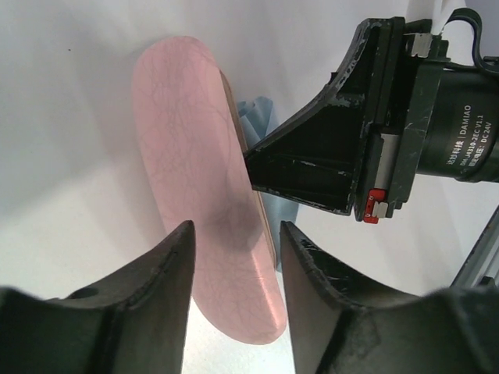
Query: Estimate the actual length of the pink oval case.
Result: about 0.153 m
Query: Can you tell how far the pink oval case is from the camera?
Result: about 0.152 m
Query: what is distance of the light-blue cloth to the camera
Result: about 0.243 m
